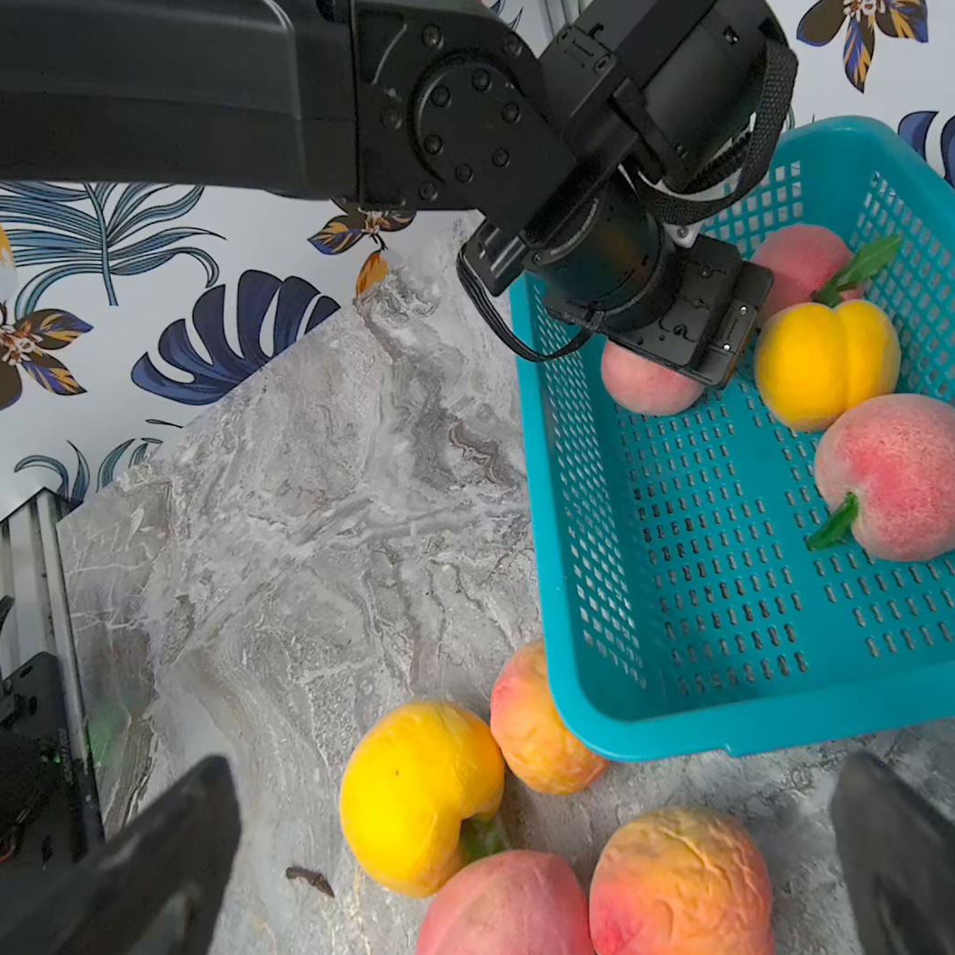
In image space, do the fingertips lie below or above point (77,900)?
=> above
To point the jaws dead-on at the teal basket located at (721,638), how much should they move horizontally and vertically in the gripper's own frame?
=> right 9.8 cm / down 15.3 cm
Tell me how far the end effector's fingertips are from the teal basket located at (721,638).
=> 26.7 cm
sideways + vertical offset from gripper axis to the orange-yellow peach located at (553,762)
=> right 0.4 cm / down 16.1 cm
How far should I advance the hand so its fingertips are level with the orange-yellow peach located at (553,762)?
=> 12.8 cm
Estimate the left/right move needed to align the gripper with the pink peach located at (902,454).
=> right 17.1 cm
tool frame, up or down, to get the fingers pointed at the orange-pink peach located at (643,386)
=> down
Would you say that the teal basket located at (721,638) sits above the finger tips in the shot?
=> yes
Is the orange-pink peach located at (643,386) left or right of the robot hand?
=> right
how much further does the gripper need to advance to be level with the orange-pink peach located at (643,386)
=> 30.4 cm
